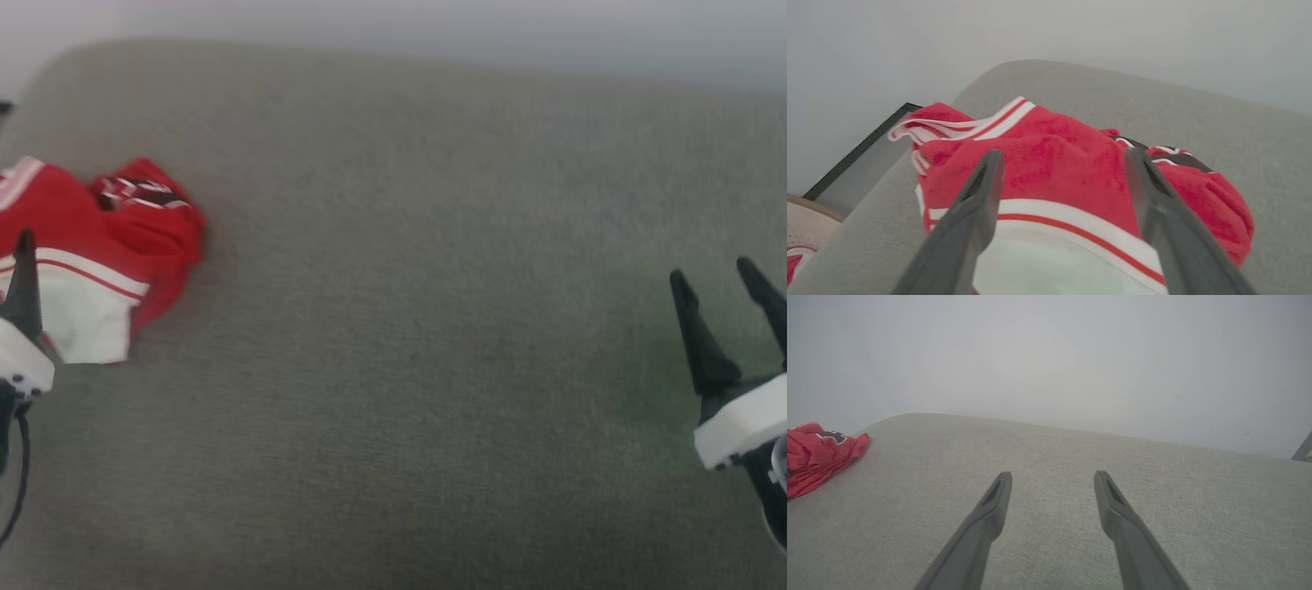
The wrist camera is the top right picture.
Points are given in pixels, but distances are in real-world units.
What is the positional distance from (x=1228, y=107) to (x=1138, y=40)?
20.5cm

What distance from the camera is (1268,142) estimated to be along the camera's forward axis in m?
0.289

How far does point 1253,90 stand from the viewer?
473 millimetres

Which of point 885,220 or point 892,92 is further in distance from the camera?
point 892,92

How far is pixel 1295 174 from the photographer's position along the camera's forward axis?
10.26 inches

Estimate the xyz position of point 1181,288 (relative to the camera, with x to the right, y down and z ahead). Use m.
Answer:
(0.028, 0.031, 0.067)

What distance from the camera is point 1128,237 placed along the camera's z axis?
0.153m

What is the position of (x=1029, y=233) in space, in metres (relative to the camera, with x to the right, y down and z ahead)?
(-0.011, 0.045, 0.164)

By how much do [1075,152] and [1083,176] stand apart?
0.050 ft

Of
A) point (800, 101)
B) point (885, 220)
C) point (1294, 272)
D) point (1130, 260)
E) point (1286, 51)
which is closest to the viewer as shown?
point (1130, 260)

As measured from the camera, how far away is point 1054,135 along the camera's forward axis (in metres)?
0.189

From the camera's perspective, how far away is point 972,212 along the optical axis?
79 millimetres

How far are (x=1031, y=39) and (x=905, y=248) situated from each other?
1.379ft

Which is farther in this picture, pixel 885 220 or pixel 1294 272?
pixel 885 220

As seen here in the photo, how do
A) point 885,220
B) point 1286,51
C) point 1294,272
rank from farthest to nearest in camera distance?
point 1286,51
point 885,220
point 1294,272

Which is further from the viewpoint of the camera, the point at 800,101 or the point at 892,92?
the point at 892,92

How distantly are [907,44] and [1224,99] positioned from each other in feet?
2.126

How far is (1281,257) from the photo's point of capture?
21.0 centimetres

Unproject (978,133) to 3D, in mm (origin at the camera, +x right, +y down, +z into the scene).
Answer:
(-51, -10, 220)

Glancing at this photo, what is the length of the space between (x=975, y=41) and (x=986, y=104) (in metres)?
0.306

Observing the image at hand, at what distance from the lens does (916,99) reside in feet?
2.686

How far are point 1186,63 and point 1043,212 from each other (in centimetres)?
42.5

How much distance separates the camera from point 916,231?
24.3cm
